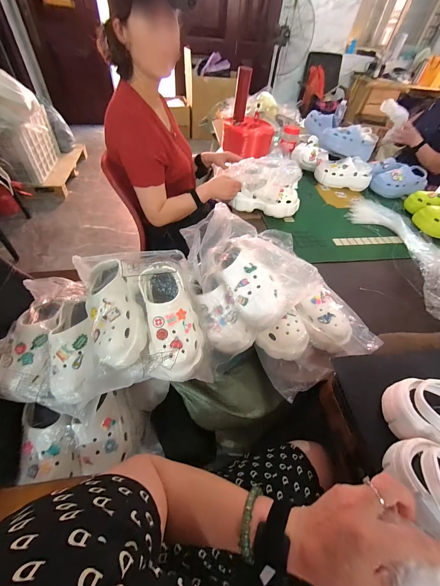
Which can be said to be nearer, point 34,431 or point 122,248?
point 34,431

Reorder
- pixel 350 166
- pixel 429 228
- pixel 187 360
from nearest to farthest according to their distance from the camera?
pixel 187 360 → pixel 429 228 → pixel 350 166

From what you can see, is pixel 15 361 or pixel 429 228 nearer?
pixel 15 361

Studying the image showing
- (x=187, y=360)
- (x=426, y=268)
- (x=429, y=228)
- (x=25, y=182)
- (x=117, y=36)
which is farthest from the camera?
(x=25, y=182)

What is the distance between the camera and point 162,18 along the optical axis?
1.973 ft

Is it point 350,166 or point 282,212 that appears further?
point 350,166

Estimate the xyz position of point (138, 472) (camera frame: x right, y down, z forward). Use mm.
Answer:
(-101, 222, 299)

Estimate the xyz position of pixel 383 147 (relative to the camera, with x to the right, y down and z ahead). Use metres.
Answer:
(1.274, -1.137, 1.889)

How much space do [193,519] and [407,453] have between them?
11.78 inches

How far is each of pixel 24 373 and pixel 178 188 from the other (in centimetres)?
72.9

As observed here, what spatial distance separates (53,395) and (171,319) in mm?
283

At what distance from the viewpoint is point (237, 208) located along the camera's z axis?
3.104 ft

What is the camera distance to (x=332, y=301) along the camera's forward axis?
0.604 m

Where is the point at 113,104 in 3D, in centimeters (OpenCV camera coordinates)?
(-32.0, -56.6, 72.5)

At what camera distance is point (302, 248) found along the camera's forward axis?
0.873 metres

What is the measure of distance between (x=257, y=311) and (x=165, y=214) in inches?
21.96

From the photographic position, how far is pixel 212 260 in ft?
1.919

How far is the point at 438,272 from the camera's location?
2.641 ft

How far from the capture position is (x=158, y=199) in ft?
2.813

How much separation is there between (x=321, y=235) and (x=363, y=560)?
2.917 ft

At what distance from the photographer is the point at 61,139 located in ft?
6.992

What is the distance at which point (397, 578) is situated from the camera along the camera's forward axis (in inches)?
8.22

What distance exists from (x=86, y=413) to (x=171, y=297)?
294 millimetres
